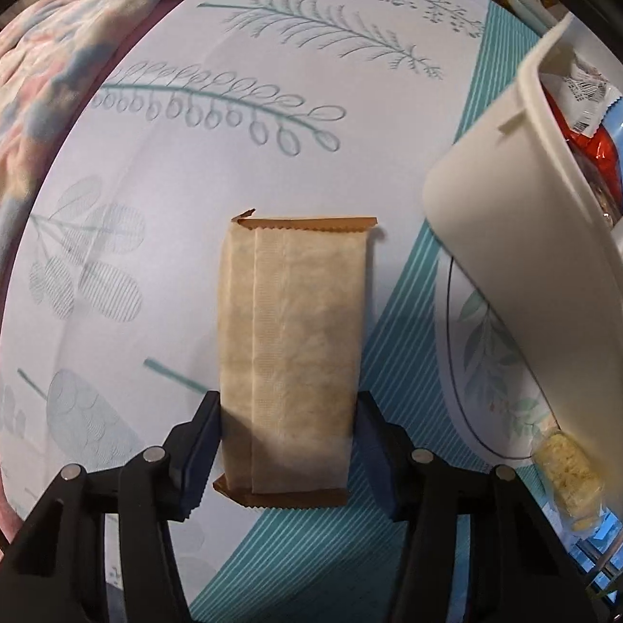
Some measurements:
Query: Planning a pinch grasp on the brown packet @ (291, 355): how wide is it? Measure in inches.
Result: I'd estimate 1.8 in.
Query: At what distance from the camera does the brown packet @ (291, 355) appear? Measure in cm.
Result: The camera is 9.1 cm from the brown packet @ (291, 355).
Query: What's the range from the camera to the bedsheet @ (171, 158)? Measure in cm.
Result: Somewhere near 9.9 cm.
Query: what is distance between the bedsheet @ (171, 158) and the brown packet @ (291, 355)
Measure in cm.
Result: That's roughly 9.0 cm.
